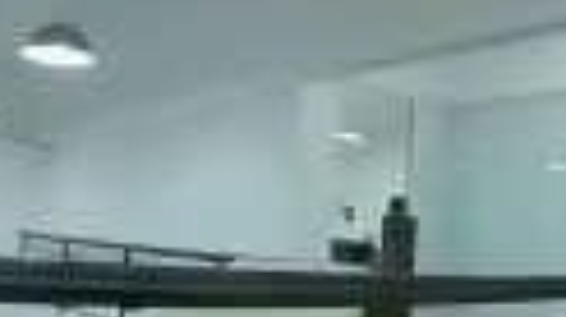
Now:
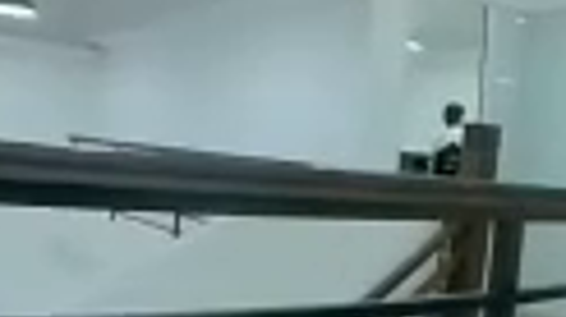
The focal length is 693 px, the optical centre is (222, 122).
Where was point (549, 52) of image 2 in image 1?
[472, 141]
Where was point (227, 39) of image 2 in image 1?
[166, 138]
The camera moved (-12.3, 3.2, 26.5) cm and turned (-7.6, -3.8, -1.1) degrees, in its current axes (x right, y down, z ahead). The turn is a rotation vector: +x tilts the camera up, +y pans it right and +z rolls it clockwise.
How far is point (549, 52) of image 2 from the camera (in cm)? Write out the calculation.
In image 1: (472, 141)
Lens distortion: too large to triangulate
Estimated depth ~ 521.5 cm
